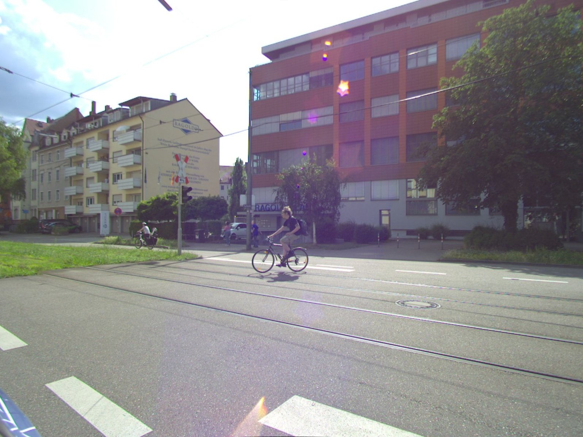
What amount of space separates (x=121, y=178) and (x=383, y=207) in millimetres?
33336

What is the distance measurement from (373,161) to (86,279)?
32.4m

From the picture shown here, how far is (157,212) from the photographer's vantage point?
31.2 m

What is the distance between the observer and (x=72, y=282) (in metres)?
9.09

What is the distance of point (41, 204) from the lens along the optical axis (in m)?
63.1

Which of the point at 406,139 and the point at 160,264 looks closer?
the point at 160,264

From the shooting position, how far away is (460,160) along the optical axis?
20.9 metres

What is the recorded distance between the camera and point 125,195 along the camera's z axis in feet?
154

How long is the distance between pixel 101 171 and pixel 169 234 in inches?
952

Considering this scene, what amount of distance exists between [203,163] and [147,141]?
8.99 m

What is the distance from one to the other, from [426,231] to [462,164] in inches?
524

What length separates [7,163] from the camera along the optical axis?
165 feet

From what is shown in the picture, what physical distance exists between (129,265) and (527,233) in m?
20.3

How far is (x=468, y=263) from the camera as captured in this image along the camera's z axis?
15.2m

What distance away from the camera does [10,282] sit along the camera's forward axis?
9116mm

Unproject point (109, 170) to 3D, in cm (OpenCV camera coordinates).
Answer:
(-2491, -633, 4929)

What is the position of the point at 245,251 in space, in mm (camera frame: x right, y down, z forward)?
(-2727, 1929, 21613)

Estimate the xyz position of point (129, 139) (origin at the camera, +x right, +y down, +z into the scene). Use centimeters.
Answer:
(-1991, -942, 4444)

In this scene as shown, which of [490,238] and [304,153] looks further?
[304,153]

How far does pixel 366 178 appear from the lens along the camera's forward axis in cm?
3808

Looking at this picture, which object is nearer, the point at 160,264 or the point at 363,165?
the point at 160,264

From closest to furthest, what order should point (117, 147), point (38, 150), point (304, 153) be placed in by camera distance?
1. point (304, 153)
2. point (117, 147)
3. point (38, 150)

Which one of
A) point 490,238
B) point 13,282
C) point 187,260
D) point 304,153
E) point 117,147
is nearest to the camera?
point 13,282
